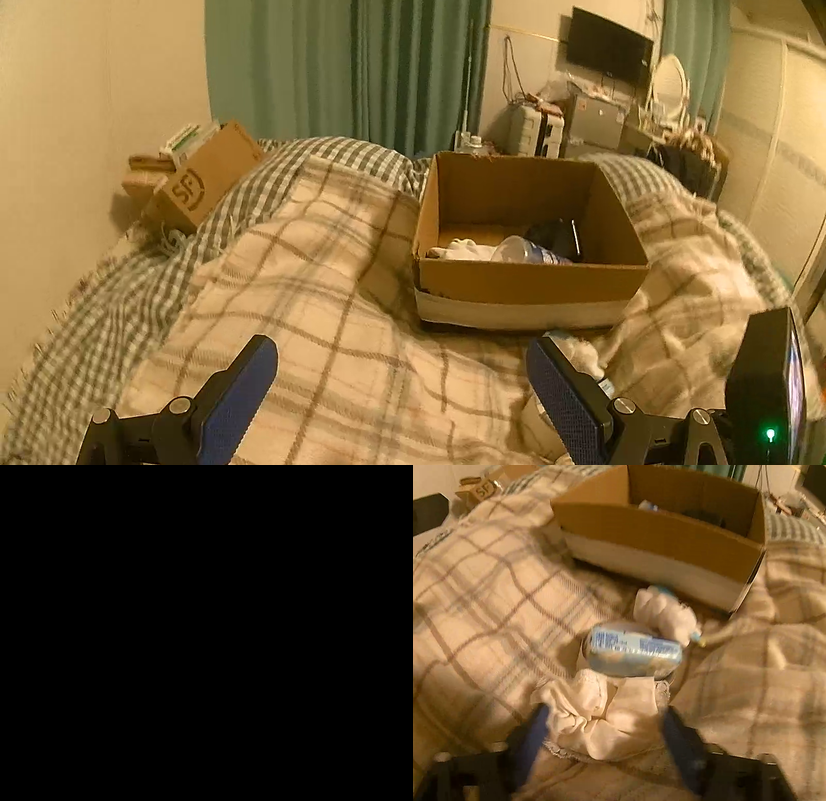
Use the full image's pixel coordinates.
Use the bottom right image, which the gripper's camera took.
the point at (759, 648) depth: 0.14 m
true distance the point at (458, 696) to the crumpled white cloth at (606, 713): 0.10 m
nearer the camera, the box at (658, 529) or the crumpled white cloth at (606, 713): the crumpled white cloth
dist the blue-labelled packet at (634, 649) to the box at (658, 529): 0.11 m
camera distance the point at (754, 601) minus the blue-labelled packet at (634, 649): 0.05 m
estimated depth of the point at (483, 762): 0.05 m
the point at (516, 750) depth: 0.06 m
